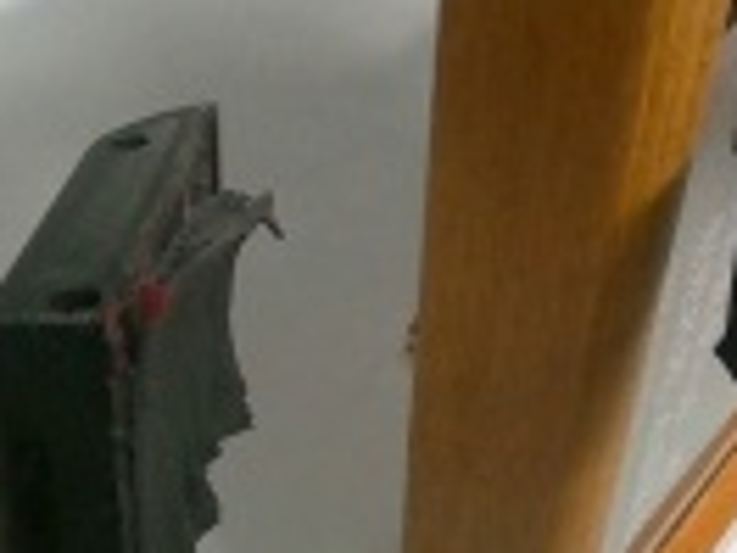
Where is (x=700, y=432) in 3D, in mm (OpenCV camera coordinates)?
(48, 22, 178)

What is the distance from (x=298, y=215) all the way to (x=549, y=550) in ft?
0.380

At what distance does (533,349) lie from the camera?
99mm

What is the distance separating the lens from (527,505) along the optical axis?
0.116 m

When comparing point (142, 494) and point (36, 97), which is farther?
point (36, 97)

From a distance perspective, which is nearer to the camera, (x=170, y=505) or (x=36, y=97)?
(x=170, y=505)

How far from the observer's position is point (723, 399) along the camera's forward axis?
7.17 inches

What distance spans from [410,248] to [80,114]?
0.066 meters

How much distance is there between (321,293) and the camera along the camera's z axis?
219 millimetres

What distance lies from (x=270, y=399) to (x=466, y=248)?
114 mm

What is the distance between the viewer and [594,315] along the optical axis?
3.69 inches

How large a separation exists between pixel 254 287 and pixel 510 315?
0.120 metres

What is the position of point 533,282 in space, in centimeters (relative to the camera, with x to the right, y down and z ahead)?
(1.3, 0.0, 9.5)

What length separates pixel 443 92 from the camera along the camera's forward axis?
0.294ft

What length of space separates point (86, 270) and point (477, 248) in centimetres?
3.2

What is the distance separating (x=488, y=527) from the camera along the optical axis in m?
0.124

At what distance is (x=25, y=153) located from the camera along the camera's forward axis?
0.209m

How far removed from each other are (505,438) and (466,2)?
43mm

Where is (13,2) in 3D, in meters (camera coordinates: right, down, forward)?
(-0.066, -0.051, 0.222)

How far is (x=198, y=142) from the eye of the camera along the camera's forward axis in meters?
0.101
